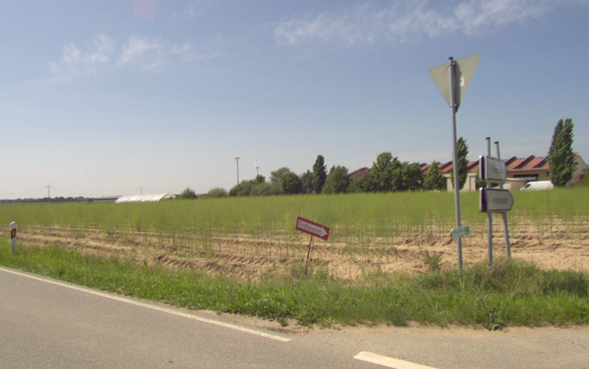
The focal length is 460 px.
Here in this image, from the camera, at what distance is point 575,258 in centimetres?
994

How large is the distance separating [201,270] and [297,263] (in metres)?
2.98

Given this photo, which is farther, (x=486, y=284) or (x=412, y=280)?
(x=412, y=280)

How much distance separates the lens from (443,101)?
6927 mm

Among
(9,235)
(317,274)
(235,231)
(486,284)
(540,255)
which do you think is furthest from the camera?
(235,231)

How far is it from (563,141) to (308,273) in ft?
270

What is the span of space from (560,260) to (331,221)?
628 cm

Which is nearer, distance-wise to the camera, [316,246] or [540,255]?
[540,255]

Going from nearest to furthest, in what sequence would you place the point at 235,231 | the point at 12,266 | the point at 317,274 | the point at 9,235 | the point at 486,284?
the point at 486,284, the point at 317,274, the point at 12,266, the point at 9,235, the point at 235,231

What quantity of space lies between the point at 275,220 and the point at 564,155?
79.2 m

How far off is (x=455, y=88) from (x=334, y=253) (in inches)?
306

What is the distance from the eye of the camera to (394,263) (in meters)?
12.1

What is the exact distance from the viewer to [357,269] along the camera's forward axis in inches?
430

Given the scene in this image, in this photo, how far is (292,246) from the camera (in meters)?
14.8

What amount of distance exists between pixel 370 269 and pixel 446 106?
16.0ft

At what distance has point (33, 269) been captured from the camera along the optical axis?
10.5 m

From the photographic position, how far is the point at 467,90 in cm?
679

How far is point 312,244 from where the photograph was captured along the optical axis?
14.5 metres

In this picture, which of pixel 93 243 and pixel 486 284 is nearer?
pixel 486 284

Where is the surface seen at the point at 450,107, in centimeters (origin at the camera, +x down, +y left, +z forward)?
(-106, -222, 677)

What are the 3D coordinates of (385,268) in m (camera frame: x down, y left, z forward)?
(1.82, -2.02, 10.33)

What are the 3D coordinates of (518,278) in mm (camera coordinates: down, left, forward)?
(1394, -3368, 7131)

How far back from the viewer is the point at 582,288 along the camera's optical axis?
6.93 meters
